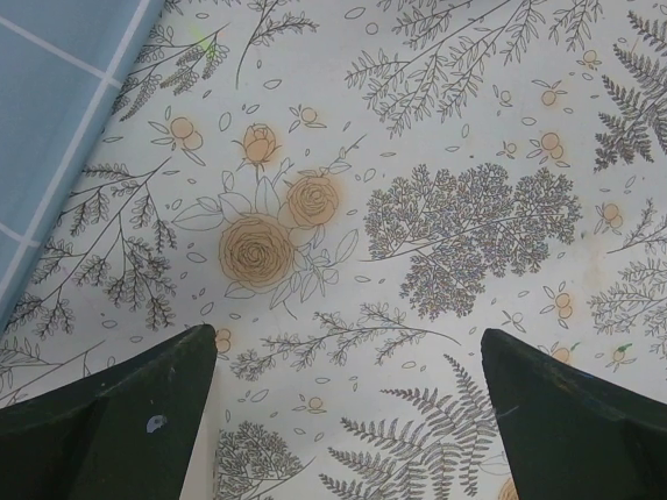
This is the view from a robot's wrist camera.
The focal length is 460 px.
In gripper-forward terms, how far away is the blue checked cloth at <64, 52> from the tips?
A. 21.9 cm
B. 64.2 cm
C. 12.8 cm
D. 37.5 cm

C.

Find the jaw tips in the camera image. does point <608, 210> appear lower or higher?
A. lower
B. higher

B.

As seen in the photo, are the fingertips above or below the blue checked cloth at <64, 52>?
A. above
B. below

B.

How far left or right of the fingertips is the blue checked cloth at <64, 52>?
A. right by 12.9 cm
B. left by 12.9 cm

B.

